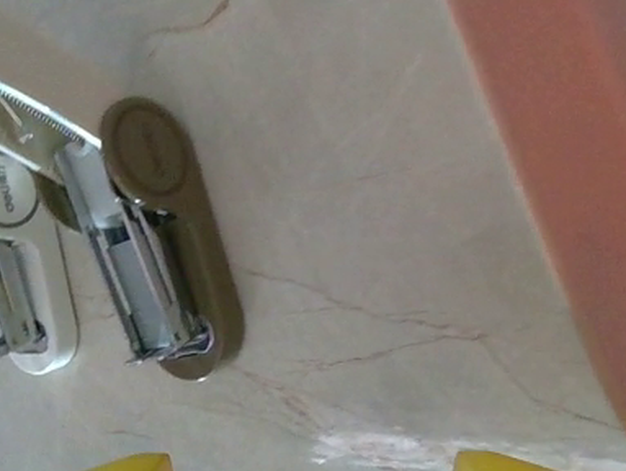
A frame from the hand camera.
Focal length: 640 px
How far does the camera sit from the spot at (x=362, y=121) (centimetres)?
12.9

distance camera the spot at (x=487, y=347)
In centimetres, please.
12.3

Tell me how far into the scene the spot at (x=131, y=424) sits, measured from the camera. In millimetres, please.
180

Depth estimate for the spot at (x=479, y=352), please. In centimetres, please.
12.4

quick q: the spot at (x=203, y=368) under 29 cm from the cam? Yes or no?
yes

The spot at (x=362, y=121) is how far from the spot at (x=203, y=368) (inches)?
2.7

